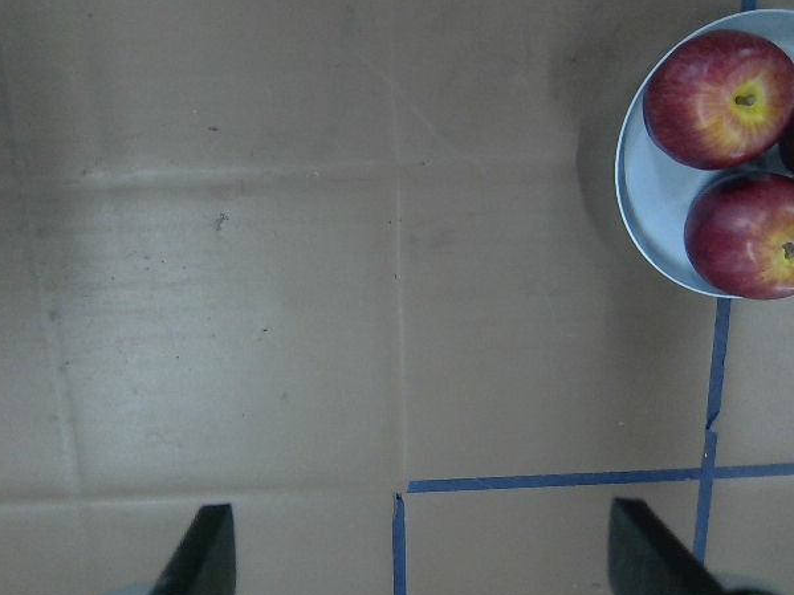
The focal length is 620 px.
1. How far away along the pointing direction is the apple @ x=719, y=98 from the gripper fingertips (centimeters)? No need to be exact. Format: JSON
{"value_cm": 19}
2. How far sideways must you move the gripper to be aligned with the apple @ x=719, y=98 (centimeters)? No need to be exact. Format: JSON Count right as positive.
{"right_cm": 17}
